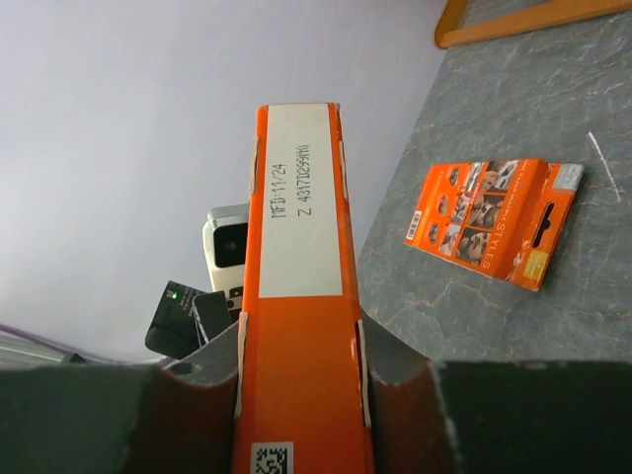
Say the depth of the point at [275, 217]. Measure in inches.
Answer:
Maybe 3 in.
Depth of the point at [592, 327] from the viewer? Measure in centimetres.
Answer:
I'd estimate 24 cm.
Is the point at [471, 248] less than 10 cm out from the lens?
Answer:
No
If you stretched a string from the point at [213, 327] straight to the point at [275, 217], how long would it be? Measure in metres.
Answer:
They're about 0.18 m apart.
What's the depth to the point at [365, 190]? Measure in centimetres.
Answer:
70 cm from the camera.
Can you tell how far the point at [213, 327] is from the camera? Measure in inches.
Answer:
The camera is 10 in from the point at [213, 327].
